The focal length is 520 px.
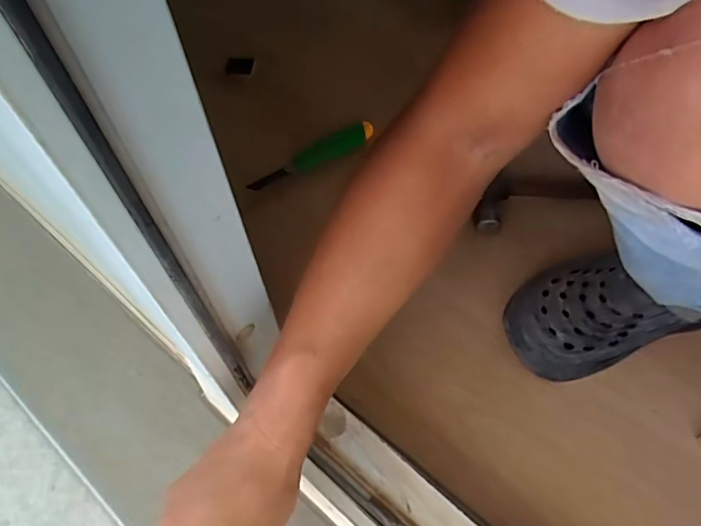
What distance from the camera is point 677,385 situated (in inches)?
21.73

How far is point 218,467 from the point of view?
33.8cm

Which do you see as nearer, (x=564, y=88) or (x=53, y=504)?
(x=564, y=88)

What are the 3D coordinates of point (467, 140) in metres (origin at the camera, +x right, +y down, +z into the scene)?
(0.072, -0.075, 0.316)

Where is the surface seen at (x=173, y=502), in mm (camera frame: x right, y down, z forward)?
(-117, 158, 342)

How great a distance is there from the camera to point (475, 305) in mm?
639

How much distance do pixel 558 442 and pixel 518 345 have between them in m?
0.10

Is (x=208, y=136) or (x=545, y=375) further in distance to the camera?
(x=545, y=375)

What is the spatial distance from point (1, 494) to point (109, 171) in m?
0.49

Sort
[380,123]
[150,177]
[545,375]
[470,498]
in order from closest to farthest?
[150,177], [470,498], [545,375], [380,123]

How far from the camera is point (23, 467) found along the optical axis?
54.5cm

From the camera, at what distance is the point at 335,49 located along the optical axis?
107.1 cm

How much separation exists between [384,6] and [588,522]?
2.728 ft

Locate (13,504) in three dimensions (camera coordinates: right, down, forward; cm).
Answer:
(-34.1, 24.4, 52.7)

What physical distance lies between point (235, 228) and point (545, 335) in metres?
0.36

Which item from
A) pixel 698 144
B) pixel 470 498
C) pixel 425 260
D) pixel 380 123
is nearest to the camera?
pixel 698 144

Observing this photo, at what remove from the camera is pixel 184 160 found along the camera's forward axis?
25.8 cm

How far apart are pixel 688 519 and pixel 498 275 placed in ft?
1.05

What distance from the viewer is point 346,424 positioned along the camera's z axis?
48.4 centimetres

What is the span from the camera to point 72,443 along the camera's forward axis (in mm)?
549

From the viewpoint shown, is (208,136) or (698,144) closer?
(698,144)

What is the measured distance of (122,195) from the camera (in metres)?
0.23

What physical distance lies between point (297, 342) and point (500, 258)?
1.338 ft
